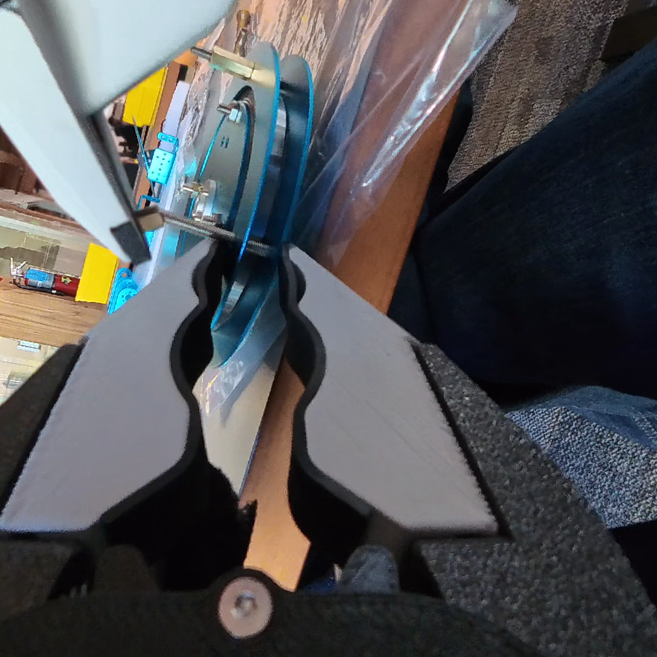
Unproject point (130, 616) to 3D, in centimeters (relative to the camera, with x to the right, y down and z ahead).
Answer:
(-2.1, 3.0, 5.0)

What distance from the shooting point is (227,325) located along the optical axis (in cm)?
15.3

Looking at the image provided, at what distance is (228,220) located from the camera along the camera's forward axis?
146mm

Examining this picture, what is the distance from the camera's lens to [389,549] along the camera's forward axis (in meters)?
0.067

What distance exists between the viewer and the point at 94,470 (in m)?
0.067

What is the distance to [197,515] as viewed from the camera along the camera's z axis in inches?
2.96

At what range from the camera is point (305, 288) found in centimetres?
11.2

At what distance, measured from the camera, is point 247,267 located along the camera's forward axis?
0.138m

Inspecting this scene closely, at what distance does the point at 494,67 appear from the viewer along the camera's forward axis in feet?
4.199

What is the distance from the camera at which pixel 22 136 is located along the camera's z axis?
8.7cm
